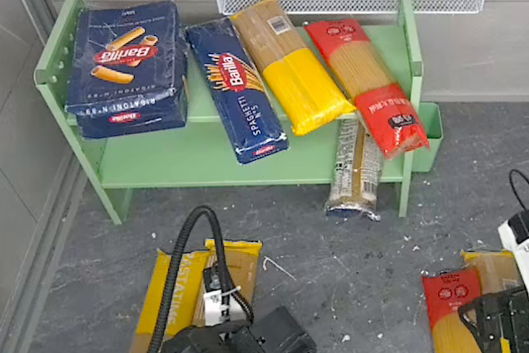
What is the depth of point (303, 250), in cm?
101.3
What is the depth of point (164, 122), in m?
0.80
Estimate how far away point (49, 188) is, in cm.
115.6
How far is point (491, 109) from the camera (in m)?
1.21
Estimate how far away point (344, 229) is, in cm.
104.1
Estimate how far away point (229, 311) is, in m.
0.70
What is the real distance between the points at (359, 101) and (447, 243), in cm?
34.5
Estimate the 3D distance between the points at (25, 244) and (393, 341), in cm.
67.9
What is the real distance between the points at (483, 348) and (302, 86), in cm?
41.6
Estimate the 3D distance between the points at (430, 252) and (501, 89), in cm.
43.8
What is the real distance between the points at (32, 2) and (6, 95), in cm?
17.4
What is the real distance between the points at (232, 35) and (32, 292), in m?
0.55
